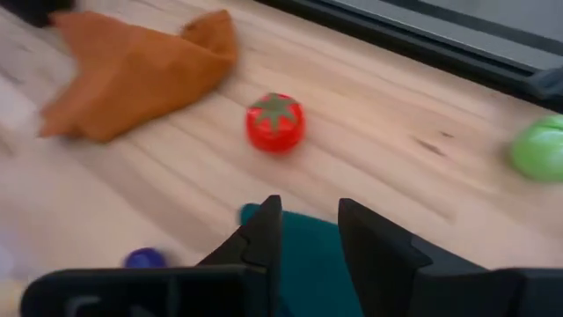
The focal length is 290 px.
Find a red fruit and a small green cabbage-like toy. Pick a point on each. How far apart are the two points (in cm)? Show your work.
Red fruit: pixel (274, 114), depth ≈ 24.0 cm
Small green cabbage-like toy: pixel (537, 151), depth ≈ 21.7 cm
Gap in the image plane ≈ 20.4 cm
Depth gap = 24.0 - 21.7 = 2.3 cm
Total distance = sqrt(gap in the image plane^2 + depth gap^2) = sqrt(20.4^2 + 2.3^2) = 20.5 cm
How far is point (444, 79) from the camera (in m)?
0.285
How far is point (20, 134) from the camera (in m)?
0.335
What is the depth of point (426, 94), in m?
0.281
